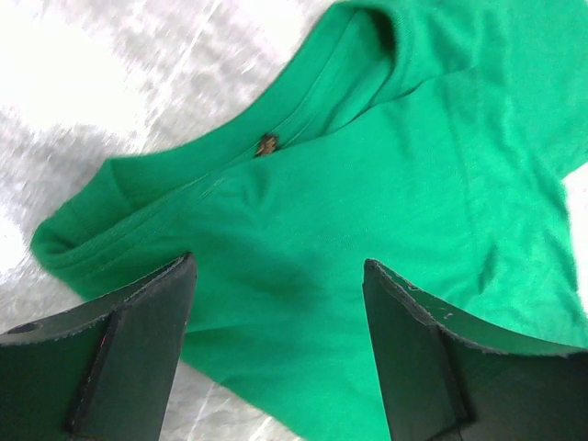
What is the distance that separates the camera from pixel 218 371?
18.5cm

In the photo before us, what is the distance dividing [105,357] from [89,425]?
1.4 centimetres

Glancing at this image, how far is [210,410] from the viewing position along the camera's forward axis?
18.8cm

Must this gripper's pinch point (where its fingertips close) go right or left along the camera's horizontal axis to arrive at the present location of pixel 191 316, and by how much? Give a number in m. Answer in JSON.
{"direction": "left", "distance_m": 0.042}

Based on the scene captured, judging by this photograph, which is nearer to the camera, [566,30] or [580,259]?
[566,30]

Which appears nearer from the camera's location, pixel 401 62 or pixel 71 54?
pixel 71 54

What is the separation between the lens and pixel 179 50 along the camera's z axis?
0.148 m

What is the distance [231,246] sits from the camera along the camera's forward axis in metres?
0.174

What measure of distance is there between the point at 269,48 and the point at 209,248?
0.098 m

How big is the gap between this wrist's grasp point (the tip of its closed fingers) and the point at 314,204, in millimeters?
55

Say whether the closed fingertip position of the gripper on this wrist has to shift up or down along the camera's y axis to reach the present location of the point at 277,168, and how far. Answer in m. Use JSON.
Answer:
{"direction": "up", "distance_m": 0.044}

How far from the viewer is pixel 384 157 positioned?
213 millimetres

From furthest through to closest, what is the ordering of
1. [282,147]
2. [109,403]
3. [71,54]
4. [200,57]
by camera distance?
[282,147], [200,57], [71,54], [109,403]

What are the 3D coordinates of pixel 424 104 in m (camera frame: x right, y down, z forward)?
(0.081, -0.073, 0.220)

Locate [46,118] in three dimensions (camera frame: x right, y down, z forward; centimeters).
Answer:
(-8.9, -3.8, 12.9)

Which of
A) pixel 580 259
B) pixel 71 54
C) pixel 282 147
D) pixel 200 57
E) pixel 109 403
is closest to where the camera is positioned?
pixel 109 403

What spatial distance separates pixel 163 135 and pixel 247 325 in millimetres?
102

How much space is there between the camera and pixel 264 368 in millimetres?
199

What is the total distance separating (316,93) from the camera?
182 mm

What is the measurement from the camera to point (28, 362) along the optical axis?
57 mm

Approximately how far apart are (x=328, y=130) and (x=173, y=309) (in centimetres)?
12.0

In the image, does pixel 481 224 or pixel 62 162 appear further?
pixel 481 224

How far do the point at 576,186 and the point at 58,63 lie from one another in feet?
1.433

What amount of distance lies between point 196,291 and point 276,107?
0.096 metres

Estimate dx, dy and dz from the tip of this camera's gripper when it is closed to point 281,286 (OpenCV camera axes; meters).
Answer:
(0.000, 0.016, 0.044)

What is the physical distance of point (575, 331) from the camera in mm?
421

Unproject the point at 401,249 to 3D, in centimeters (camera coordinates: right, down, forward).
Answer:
(7.1, 1.7, 23.6)
